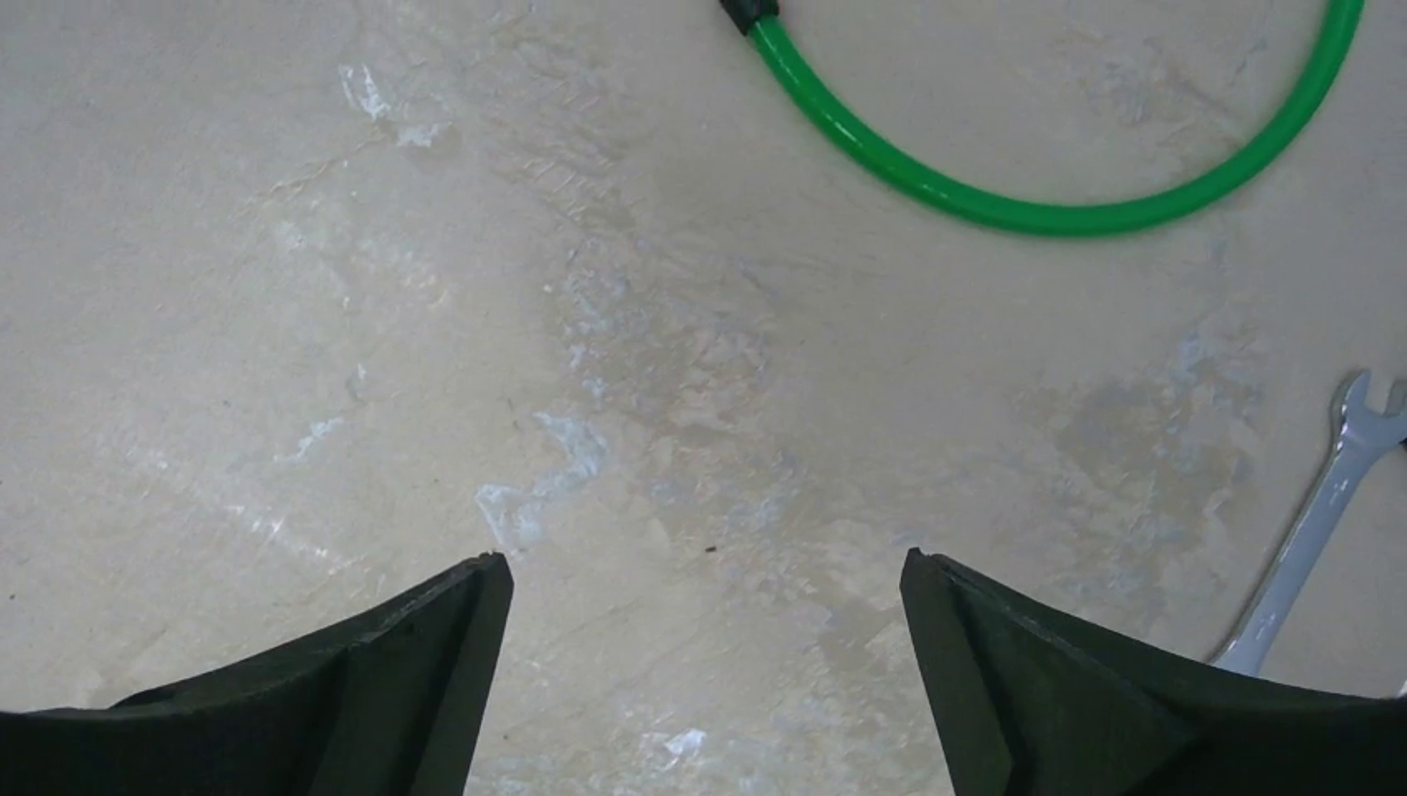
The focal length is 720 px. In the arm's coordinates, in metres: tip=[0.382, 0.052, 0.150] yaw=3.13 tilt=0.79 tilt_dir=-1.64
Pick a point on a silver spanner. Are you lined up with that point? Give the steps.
Silver spanner: pixel (1311, 531)
Spot straight below the gripper: (687, 515)
Offset right in the picture: about 0.257 m
Offset up in the picture: about -0.010 m
Picture right, in the arm's axes = (cos(yaw), sin(yaw)) = (cos(3.13), sin(3.13)) = (-1.000, 0.012)
Picture up, in the arm's axes = (-sin(yaw), cos(yaw)) = (-0.012, -1.000)
Move = offset right * picture right + offset up * picture up = 0.257 * (-1.000, 0.012) + (-0.010) * (-0.012, -1.000) = (-0.257, 0.013) m
New position = tip + move = (0.382, 0.052) + (-0.257, 0.013) = (0.125, 0.065) m
Distance to move = sqrt((-0.257)^2 + 0.013^2) = 0.257 m
Lined up (within 0.02 m)? 0.257 >= 0.02, so no
